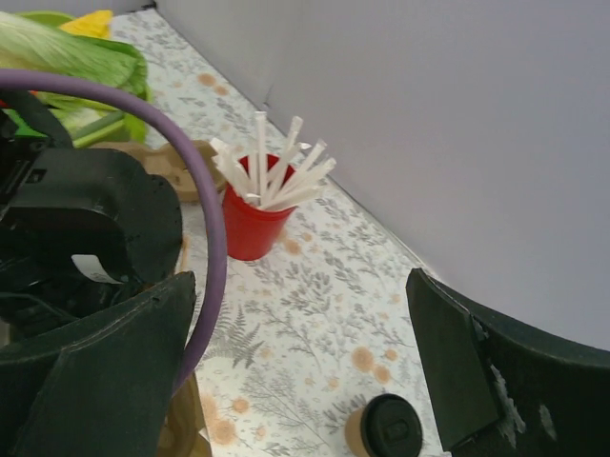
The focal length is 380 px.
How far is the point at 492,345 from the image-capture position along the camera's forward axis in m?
0.084

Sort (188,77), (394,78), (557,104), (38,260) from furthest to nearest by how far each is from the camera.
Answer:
(188,77), (394,78), (557,104), (38,260)

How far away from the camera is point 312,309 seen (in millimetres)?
625

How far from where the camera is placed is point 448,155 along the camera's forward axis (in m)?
0.620

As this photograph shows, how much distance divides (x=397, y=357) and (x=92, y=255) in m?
0.567

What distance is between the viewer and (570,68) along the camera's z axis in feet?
1.513

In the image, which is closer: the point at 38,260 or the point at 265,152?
the point at 38,260

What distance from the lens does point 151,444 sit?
0.107 m

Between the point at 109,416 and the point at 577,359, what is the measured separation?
0.097 meters

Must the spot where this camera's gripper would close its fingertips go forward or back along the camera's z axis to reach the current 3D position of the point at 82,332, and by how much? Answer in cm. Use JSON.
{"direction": "back", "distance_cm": 6.3}

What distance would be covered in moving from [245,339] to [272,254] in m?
0.154

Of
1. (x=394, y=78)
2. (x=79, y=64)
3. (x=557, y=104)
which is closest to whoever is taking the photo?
(x=557, y=104)

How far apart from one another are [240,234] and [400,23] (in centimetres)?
40.0

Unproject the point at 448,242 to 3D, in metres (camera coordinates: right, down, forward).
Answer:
(0.271, 0.018, 0.708)

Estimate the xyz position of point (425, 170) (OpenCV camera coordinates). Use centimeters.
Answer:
(21.3, -10.9, 66.1)

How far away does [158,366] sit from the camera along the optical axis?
112 mm

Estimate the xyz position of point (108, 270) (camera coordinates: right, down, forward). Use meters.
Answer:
(-0.094, 0.018, 0.177)

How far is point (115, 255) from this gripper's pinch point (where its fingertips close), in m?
0.088

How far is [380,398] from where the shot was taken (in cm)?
49.3

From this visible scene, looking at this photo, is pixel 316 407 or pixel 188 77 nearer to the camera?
pixel 316 407

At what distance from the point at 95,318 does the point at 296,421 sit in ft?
1.651

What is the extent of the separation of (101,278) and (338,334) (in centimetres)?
48.6

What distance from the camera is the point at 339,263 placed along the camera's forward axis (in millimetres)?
690

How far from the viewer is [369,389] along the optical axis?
0.591 meters

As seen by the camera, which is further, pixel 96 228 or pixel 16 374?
pixel 96 228

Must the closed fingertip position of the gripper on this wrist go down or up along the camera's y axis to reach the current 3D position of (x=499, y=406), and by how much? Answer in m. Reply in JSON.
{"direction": "down", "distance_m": 0.018}

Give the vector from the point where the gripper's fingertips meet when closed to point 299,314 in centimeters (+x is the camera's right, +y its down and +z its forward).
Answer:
(-0.8, 11.5, 46.4)
